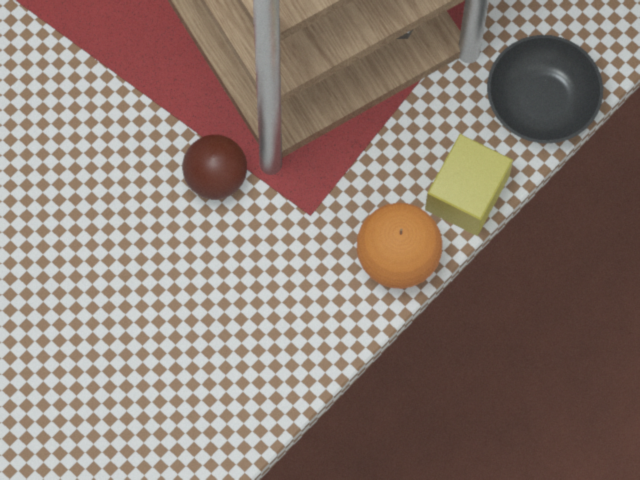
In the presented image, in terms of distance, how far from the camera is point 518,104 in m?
2.39

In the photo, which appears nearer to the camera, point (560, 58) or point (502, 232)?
point (560, 58)

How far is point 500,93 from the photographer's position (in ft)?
7.82

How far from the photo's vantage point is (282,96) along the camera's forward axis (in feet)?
7.32

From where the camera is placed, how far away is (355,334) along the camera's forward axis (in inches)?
91.65

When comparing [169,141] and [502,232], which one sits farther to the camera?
[502,232]

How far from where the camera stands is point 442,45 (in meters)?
2.39

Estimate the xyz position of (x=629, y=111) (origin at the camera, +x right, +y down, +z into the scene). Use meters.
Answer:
(0.367, -0.152, 3.194)

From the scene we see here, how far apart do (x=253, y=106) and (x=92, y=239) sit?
7.22 inches

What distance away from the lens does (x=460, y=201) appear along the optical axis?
7.595 feet

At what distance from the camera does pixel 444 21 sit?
2.40 metres

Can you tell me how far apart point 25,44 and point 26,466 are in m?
0.39

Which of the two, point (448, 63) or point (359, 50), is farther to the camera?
point (448, 63)

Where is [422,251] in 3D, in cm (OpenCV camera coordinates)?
(8.7, 1.0, 228.6)

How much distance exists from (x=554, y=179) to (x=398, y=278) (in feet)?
2.97

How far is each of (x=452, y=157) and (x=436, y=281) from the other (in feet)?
0.36

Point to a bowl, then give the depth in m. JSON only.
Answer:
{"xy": [545, 89], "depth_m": 2.394}

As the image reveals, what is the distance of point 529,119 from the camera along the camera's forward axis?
2.38 meters
